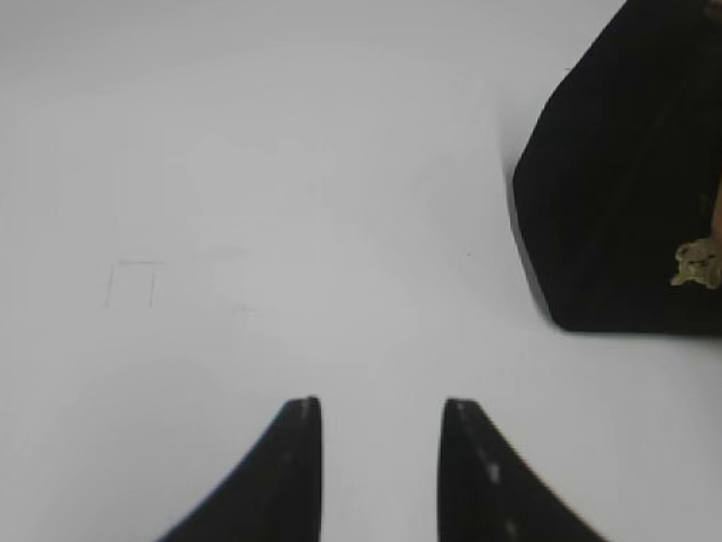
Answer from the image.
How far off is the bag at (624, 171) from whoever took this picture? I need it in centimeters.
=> 30.9 cm from the camera.
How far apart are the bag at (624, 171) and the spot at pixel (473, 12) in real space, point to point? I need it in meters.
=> Looks like 0.290 m.
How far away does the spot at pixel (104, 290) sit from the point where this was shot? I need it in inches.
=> Maybe 13.6 in.
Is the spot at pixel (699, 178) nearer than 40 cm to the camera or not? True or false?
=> true
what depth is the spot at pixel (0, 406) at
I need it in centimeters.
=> Its depth is about 30.2 cm.
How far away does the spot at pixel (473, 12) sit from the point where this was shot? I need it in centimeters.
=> 54.9 cm from the camera.
